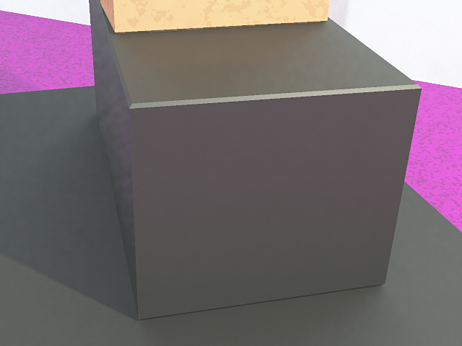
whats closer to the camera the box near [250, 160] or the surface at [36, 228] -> The box near [250, 160].
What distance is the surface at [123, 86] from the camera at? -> 15.3 centimeters.
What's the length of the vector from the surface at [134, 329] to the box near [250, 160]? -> 5.4 centimeters.
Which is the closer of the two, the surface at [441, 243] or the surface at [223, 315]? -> The surface at [223, 315].
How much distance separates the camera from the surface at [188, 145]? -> 15.1 centimeters.
